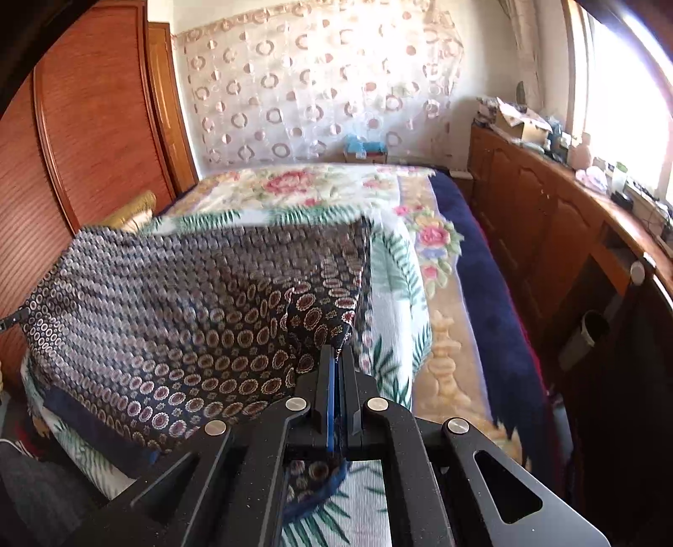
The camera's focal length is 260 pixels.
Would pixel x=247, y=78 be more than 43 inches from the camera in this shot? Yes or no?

Yes

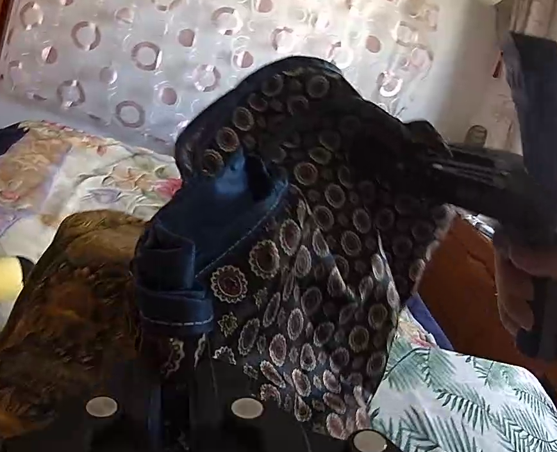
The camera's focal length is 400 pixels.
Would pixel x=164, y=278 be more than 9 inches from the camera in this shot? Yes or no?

No

